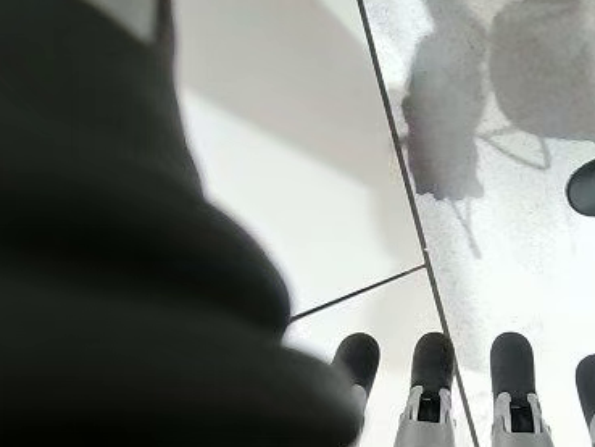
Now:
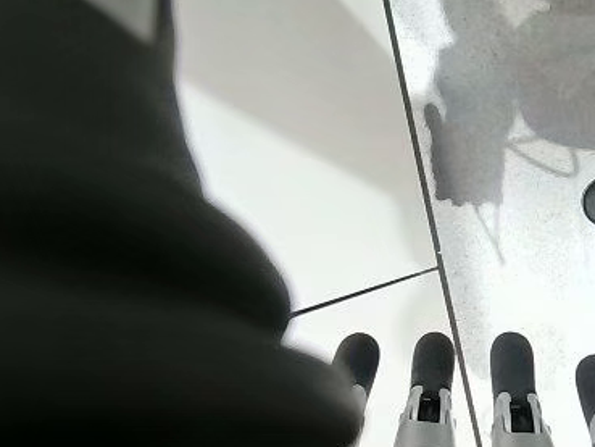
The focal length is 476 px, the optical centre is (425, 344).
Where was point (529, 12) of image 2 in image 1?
[504, 2]
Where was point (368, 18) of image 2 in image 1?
[343, 13]
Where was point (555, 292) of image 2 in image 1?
[543, 283]
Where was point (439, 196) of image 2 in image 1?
[422, 191]
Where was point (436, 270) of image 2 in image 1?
[424, 267]
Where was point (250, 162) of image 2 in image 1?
[232, 166]
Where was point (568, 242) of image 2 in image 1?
[554, 233]
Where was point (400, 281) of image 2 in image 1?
[393, 280]
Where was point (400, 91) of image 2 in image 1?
[377, 85]
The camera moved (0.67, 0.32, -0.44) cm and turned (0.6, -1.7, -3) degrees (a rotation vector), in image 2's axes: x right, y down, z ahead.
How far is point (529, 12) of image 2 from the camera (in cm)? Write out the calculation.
Match in image 1: (504, 2)
Lens distortion: small
Corrected for the turn = (504, 2) rotated by (-0.6, 1.7, 3) degrees = (536, 12)
Disparity in x = 536 - 529 = 7 px, too small to triangulate
Estimated depth ≈ 56.4 cm
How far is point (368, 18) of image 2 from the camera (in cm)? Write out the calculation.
Match in image 1: (343, 13)
Lens distortion: small
Corrected for the turn = (343, 13) rotated by (-0.6, 1.7, 3) degrees = (375, 18)
Disparity in x = 375 - 368 = 7 px, too small to triangulate
Estimated depth ≈ 47.8 cm
